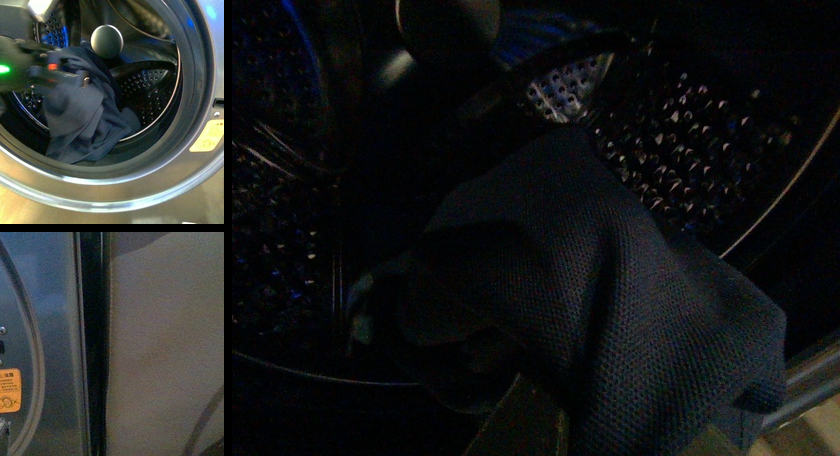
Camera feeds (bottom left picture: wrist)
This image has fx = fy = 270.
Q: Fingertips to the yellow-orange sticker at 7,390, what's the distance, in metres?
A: 0.229
